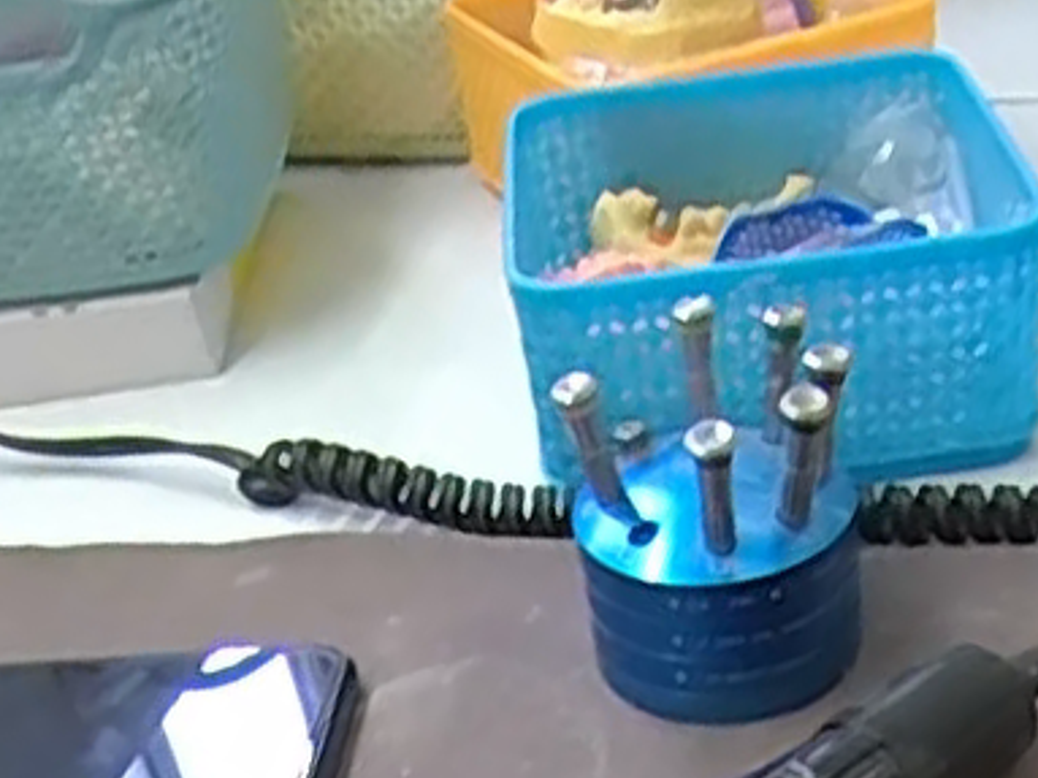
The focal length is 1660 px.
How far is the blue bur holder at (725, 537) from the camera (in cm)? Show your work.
Edges: (704, 297), (707, 726)
Physical size ≈ 8.9 cm
Size in pixels = √((707 - 704)² + (726 - 297)²) = 429 px
Distance = focal length × physical size / size in pixels = 1660 × 8.9 / 429 = 34.4 cm
